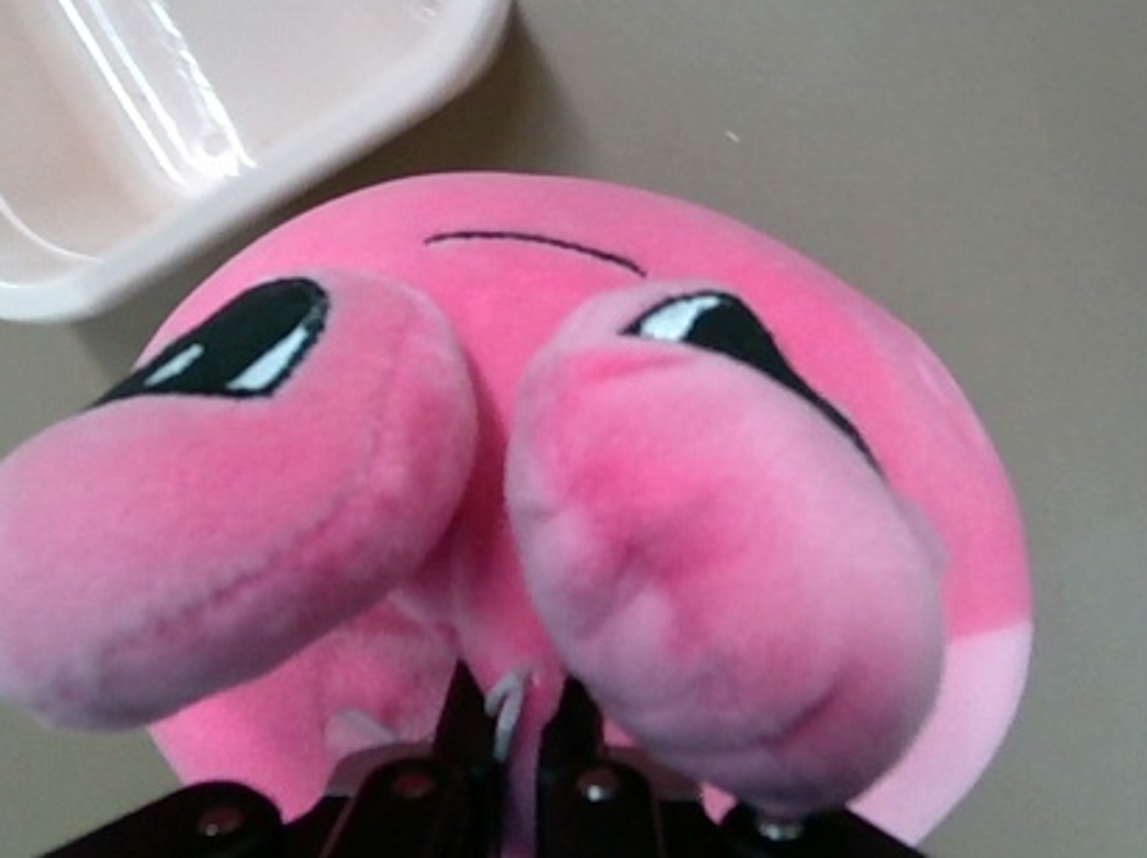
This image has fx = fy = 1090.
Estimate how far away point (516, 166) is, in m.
0.47
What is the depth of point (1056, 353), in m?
0.46
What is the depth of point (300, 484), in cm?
14.7
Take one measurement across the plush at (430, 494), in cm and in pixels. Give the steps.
Physical span ≈ 17.4 cm
Edges: (39, 434), (1029, 588)
Span in pixels = √((1029 − 39)² + (588 − 434)²) = 1002 px
